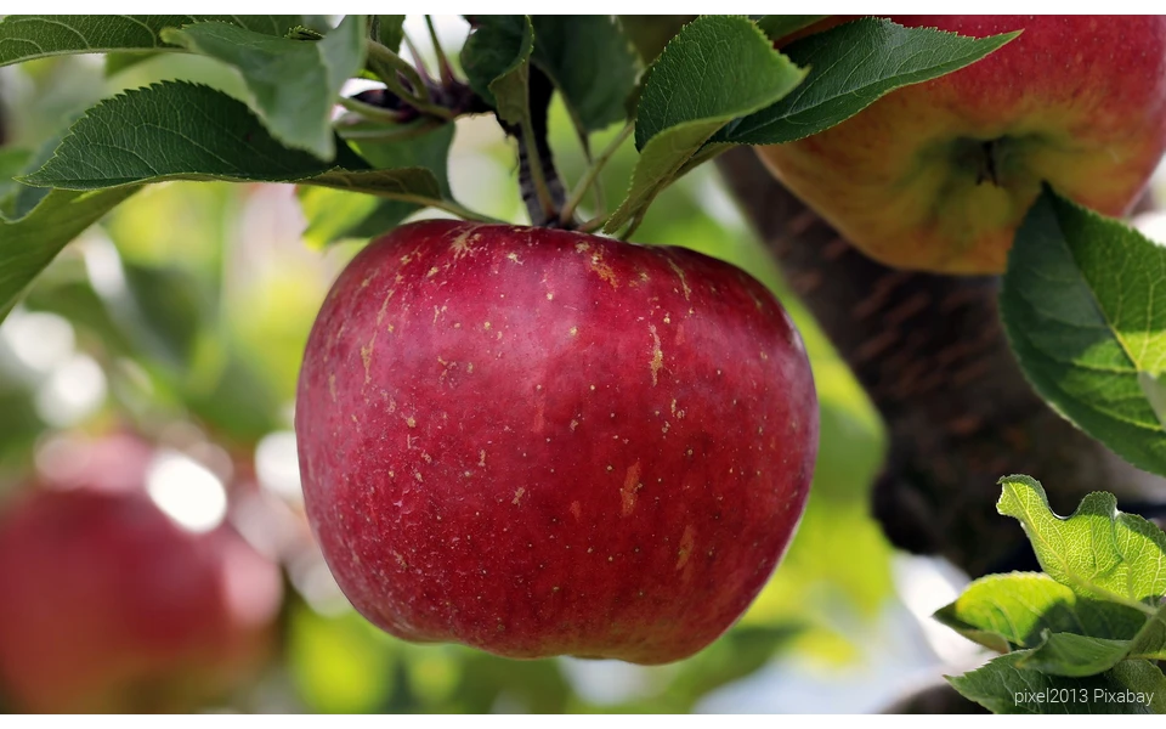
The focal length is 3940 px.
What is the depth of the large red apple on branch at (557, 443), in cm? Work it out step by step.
Endpoints: (294, 433), (818, 433)
Actual size: about 8.3 cm
Size in pixels = 818 - 294 = 524 px
Depth = focal length * actual size / size in pixels = 3940 * 8.3 / 524 = 62.4 cm
